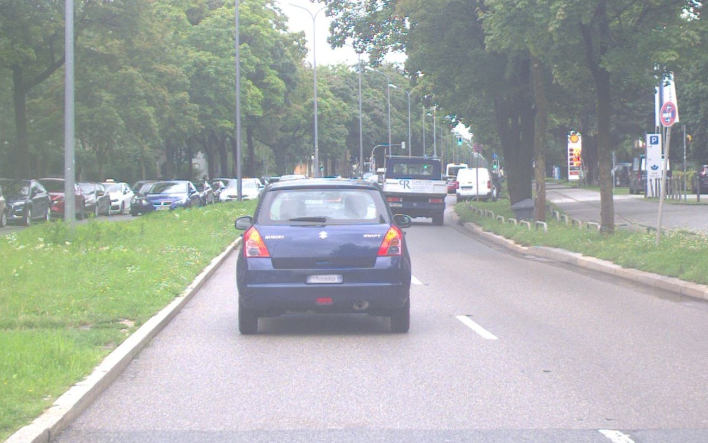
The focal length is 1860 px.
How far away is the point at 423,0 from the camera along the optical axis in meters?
56.1

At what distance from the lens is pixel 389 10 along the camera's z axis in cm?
6116

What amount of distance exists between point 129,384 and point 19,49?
5725 centimetres

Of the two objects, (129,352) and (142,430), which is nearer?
(142,430)

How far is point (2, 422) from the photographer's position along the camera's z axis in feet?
35.1

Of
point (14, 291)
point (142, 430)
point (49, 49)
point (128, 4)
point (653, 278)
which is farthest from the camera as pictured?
point (128, 4)

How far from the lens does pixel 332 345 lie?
16984mm

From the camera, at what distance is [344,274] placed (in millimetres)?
16953

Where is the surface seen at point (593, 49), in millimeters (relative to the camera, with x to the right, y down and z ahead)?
(4563, -3258, 35341)

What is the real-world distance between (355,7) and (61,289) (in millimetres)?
40310

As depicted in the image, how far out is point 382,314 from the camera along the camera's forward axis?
17.2 meters

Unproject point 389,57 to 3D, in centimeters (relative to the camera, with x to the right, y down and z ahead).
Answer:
(115, -529, 6041)

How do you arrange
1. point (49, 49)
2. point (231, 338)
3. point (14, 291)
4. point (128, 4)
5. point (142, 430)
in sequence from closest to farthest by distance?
point (142, 430)
point (231, 338)
point (14, 291)
point (49, 49)
point (128, 4)

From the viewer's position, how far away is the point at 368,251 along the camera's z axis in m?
17.1

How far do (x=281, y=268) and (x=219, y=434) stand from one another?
592cm

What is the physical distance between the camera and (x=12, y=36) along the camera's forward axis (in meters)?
65.4

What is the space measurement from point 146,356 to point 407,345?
2.77m

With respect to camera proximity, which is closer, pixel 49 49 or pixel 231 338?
pixel 231 338

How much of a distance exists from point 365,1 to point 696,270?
37.8 meters

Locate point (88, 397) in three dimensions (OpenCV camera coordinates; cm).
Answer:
(-172, 114, 1215)

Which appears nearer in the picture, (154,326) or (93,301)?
(154,326)

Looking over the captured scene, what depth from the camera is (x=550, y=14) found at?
33.9 metres

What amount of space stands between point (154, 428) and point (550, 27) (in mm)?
25308
